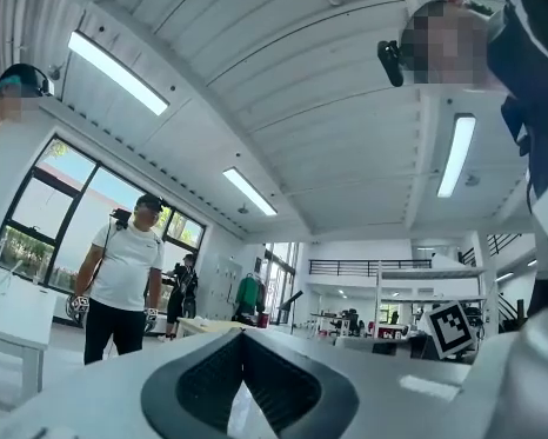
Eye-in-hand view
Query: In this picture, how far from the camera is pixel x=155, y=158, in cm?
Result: 249.5 centimeters
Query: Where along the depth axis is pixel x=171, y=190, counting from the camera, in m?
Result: 2.945 meters
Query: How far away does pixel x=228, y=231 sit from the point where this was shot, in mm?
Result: 4362 millimeters
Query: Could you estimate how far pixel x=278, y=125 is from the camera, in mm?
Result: 1931 millimeters
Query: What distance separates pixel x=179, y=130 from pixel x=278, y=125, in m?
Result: 1.253 meters
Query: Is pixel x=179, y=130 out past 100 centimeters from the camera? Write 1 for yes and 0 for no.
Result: 1
